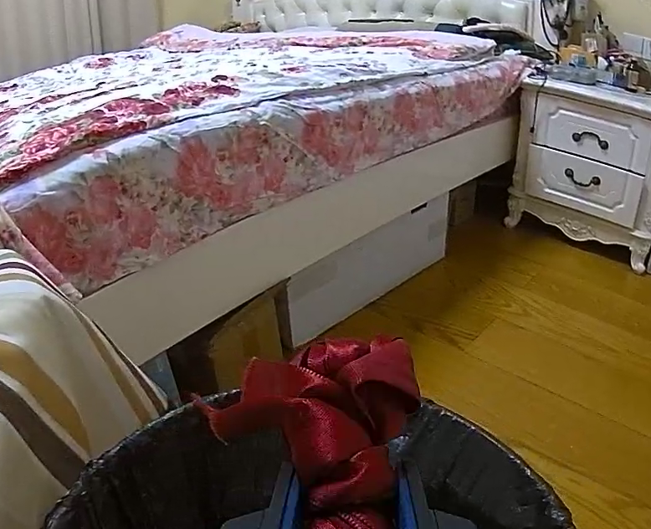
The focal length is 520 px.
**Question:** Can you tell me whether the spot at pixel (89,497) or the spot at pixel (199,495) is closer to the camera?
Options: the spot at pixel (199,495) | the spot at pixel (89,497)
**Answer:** the spot at pixel (89,497)

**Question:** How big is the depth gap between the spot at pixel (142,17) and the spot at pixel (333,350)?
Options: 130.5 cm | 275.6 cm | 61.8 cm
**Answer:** 275.6 cm

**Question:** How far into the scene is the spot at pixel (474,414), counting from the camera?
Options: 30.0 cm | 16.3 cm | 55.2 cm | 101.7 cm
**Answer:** 101.7 cm

